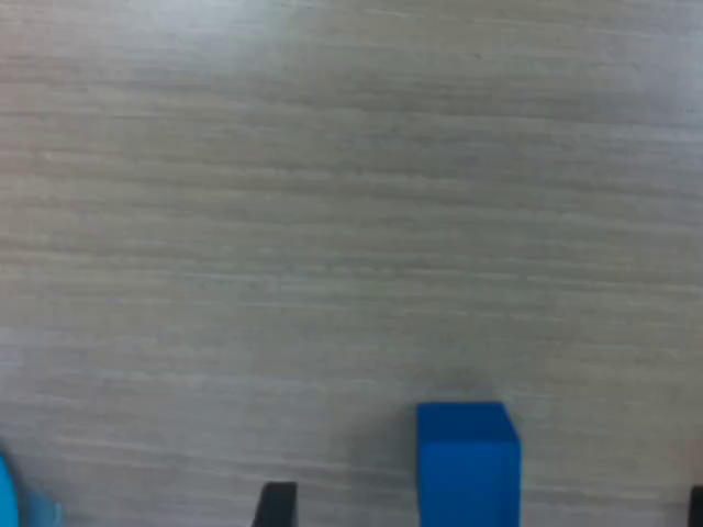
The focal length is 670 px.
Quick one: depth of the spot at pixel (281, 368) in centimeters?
19 cm

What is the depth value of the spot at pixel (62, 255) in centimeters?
19 cm

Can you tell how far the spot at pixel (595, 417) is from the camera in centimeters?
19 cm

